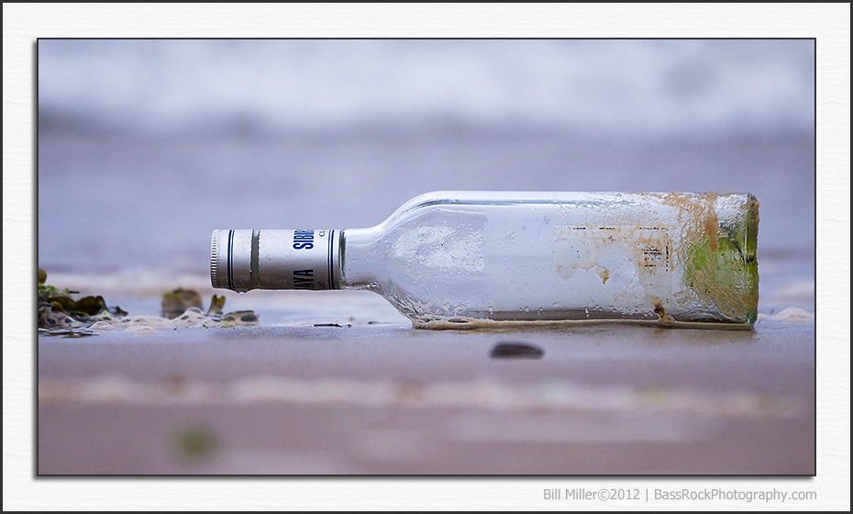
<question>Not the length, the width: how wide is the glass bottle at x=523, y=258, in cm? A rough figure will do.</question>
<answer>Roughly 7 centimetres.</answer>
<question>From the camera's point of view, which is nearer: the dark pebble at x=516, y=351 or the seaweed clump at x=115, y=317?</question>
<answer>The dark pebble.</answer>
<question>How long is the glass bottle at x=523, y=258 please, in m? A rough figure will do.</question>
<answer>Roughly 0.29 metres.</answer>
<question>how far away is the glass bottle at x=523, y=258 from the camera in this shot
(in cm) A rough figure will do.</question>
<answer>Roughly 45 centimetres.</answer>
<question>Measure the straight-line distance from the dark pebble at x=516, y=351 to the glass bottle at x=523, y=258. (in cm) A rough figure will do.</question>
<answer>Roughly 6 centimetres.</answer>
